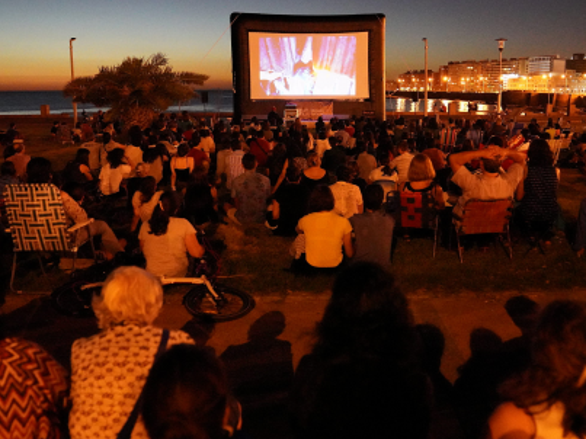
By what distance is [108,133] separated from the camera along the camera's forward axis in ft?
46.2

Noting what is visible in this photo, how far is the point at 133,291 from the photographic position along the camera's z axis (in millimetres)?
2316

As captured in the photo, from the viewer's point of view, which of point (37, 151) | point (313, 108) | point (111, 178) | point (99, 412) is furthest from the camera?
point (313, 108)

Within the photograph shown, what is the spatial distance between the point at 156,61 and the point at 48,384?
1982cm

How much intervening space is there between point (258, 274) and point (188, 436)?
4.34m

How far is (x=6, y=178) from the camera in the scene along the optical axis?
23.4 feet

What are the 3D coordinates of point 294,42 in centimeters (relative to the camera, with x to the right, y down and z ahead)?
(9, -737, 2254)

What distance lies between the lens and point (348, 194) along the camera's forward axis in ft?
19.7

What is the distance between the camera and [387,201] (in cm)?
709

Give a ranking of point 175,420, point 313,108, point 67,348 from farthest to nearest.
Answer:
point 313,108, point 67,348, point 175,420

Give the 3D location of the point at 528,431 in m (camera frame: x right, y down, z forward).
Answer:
(0.70, 0.63, 1.58)

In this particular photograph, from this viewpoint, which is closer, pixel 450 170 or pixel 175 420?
pixel 175 420

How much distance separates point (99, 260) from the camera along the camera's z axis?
18.0ft

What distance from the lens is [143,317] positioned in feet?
7.71

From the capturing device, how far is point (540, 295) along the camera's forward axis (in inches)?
199

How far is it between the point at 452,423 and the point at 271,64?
21088 mm

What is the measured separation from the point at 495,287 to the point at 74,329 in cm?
386

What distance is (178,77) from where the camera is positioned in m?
20.9

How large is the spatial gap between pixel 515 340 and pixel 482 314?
1.68 feet

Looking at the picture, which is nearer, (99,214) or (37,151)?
(99,214)

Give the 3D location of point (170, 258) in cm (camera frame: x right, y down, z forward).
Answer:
(-102, 32, 473)

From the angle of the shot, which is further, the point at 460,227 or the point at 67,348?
the point at 460,227

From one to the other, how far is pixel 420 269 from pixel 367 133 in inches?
283
